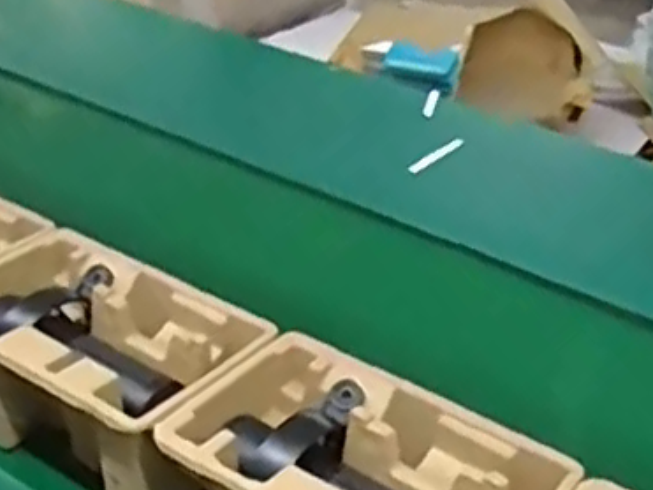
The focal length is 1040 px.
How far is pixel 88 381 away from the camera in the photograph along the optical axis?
26.18 inches

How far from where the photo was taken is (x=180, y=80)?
1.619 m

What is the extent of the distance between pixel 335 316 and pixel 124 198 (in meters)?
0.627

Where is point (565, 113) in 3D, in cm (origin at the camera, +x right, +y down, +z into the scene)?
(48.7, -26.7, 212.6)

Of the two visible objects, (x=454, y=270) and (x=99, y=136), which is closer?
(x=454, y=270)

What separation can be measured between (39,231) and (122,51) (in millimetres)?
810

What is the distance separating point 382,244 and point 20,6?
2.851ft

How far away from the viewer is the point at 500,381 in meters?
1.142

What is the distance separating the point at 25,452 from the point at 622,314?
596 mm

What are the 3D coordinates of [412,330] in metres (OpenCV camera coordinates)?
(0.099, 0.099, 1.198)

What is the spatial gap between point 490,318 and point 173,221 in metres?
0.726

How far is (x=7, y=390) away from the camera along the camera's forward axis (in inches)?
28.28

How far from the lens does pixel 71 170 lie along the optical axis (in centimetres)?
180.6

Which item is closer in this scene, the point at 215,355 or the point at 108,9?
the point at 215,355

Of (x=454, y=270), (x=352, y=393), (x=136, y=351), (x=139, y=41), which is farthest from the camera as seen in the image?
(x=139, y=41)

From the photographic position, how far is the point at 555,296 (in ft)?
3.563

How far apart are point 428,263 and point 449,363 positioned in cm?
12.1

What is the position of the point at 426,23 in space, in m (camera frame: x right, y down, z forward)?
(0.225, -0.496, 2.348)

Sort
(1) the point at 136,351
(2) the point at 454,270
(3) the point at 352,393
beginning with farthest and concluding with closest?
(2) the point at 454,270 → (1) the point at 136,351 → (3) the point at 352,393

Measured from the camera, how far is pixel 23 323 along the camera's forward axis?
0.728 meters

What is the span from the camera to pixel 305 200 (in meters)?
1.212

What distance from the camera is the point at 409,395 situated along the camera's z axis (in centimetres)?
67.6

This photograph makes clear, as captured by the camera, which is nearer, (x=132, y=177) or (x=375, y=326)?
(x=375, y=326)
